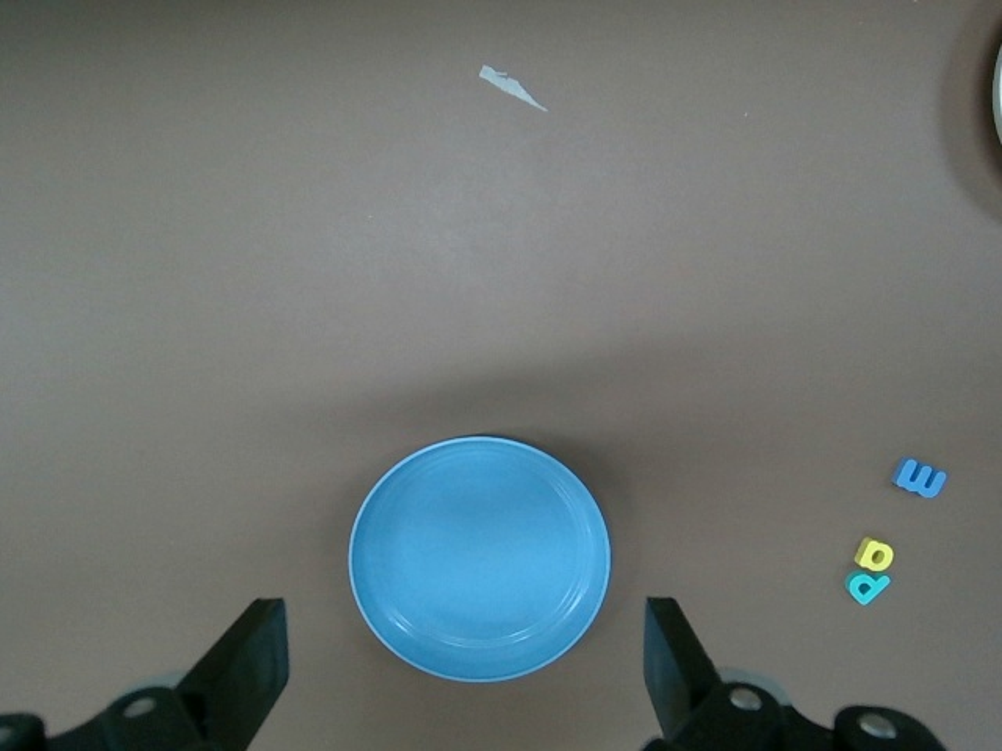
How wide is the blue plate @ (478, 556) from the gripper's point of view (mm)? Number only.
196
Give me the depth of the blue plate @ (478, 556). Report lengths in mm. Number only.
477
